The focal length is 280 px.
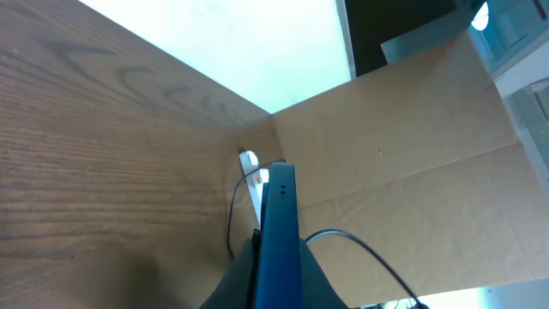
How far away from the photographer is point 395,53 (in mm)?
1008

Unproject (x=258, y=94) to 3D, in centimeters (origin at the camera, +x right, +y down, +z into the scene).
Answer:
(-6.2, -20.3, 94.7)

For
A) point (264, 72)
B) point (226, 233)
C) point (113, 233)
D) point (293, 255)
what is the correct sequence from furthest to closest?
point (264, 72) → point (226, 233) → point (113, 233) → point (293, 255)

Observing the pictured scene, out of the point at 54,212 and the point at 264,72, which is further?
the point at 264,72

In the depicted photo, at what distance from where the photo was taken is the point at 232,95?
2.777 feet

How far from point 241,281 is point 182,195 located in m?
0.442

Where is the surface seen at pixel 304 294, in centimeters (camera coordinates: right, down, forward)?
(0.6, 3.1, 6.1)

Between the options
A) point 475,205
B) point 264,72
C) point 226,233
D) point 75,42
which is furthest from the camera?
point 475,205

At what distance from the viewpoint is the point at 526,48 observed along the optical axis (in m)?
1.961

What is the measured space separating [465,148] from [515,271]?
1.299 feet

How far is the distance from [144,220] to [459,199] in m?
0.937

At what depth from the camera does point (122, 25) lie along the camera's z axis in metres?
0.473

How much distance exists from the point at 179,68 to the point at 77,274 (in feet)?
1.489

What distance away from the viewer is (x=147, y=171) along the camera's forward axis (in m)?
0.419

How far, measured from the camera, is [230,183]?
0.659 meters

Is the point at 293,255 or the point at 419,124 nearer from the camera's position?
the point at 293,255

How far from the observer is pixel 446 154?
923 millimetres

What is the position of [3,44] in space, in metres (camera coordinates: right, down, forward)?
(-0.285, -0.115, 0.289)

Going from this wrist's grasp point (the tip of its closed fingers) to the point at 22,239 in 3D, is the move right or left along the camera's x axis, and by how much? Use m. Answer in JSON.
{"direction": "left", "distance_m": 0.228}

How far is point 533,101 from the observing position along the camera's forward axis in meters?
2.499

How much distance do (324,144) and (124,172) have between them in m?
0.805

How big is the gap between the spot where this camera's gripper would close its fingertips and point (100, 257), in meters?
0.301

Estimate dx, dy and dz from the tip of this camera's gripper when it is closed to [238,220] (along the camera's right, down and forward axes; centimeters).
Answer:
(-8.7, 11.4, 53.5)

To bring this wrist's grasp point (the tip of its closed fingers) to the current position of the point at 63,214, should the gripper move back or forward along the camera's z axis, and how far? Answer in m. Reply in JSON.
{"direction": "forward", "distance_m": 0.192}

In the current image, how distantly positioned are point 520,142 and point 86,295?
1113 mm

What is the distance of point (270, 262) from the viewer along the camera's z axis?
2.73 inches

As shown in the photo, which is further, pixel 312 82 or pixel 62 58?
pixel 312 82
